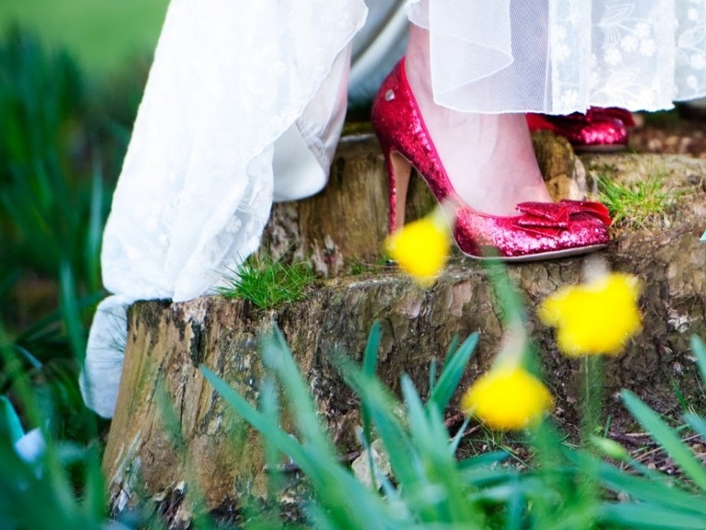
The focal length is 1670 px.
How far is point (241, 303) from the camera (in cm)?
138.0
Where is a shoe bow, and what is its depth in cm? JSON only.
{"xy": [559, 215], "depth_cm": 140.4}
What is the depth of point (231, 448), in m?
1.36
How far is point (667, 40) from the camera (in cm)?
135.5
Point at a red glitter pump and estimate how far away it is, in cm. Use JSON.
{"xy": [468, 222], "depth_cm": 141.7}
